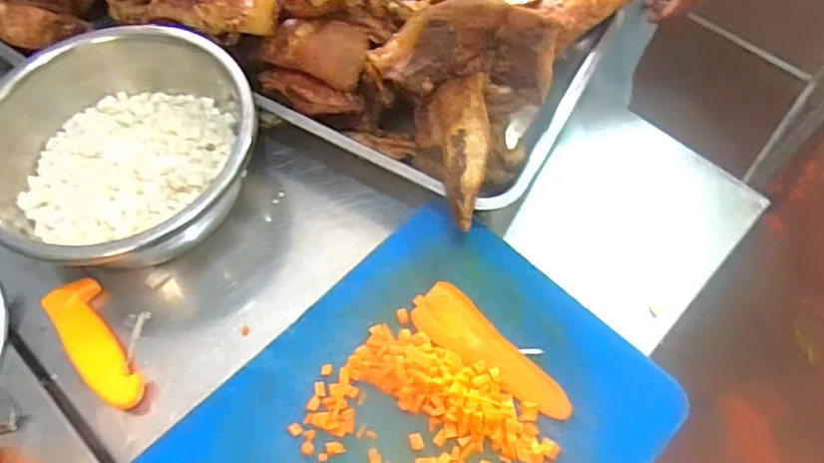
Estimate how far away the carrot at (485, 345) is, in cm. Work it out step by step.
Edges: (419, 294), (571, 415)
Physical size ≈ 16.9 cm
Apparent size = sqrt((571 - 419)^2 + (415 - 294)^2) = 194 px
Focal length ≈ 600 px
Distance = focal length * physical size / apparent size = 600 * 16.9 / 194 = 52.3 cm
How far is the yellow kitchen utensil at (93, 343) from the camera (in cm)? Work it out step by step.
Edges: (65, 284), (128, 410)
Physical size ≈ 12.6 cm
Apparent size = sqrt((128 - 65)^2 + (410 - 284)^2) = 141 px
Distance = focal length * physical size / apparent size = 600 * 12.6 / 141 = 53.6 cm
